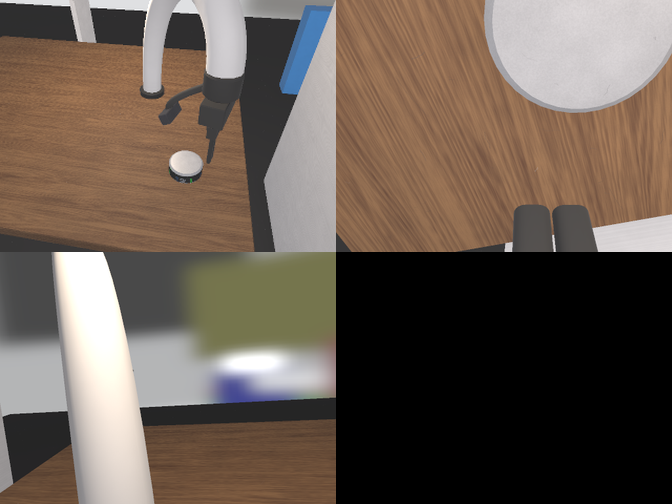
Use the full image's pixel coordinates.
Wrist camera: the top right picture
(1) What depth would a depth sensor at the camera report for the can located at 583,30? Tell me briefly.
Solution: 0.136 meters, roughly.
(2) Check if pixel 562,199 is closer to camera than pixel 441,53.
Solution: no
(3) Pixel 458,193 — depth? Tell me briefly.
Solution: Its depth is about 0.230 meters.
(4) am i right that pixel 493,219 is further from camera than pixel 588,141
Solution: yes
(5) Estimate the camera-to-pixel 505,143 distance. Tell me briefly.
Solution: Its depth is about 0.207 meters.
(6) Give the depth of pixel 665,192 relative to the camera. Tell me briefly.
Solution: That's 0.216 meters.
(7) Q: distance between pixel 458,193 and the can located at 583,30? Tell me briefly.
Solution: Looks like 0.145 meters.
